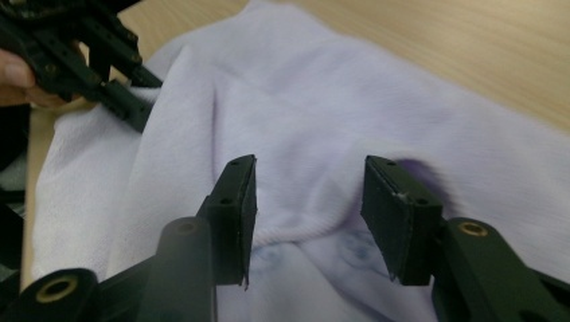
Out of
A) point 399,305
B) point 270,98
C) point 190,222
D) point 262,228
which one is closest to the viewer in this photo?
point 190,222

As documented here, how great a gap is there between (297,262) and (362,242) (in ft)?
0.107

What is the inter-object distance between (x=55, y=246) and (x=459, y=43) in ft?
1.053

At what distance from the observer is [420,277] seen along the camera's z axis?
7.5 cm

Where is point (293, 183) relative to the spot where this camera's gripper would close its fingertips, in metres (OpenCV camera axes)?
(-0.003, 0.007, 0.064)

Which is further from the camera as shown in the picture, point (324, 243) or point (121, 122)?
point (121, 122)

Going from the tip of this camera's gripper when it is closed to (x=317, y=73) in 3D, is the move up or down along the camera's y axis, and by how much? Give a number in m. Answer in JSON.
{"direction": "up", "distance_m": 0.073}

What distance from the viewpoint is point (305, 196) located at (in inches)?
6.69

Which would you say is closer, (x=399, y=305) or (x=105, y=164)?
(x=399, y=305)

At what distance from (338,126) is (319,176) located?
0.040m

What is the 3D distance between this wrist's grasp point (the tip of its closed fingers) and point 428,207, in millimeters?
50

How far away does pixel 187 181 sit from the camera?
0.179 m

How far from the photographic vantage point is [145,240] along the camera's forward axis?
0.527 feet

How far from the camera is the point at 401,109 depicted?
0.606 ft

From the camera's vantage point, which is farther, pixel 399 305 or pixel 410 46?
pixel 410 46

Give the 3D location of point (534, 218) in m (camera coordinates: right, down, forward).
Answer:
(0.114, 0.026, 0.132)

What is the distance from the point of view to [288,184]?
6.95 inches

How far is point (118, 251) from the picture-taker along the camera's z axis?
161 millimetres

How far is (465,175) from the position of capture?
0.143 meters

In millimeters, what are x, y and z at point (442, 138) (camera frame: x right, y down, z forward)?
(89, -12, 164)

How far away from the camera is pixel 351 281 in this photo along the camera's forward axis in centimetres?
12.7

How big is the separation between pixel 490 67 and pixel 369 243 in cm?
15.6

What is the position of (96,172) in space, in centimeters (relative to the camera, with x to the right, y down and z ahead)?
(-14.6, 0.9, 22.4)

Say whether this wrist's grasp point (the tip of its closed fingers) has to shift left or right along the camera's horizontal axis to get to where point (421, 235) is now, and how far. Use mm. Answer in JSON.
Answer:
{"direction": "right", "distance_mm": 25}

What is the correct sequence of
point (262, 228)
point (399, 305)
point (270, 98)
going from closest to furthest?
1. point (399, 305)
2. point (262, 228)
3. point (270, 98)

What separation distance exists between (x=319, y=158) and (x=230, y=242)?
0.378 feet

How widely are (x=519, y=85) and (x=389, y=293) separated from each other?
0.531 feet
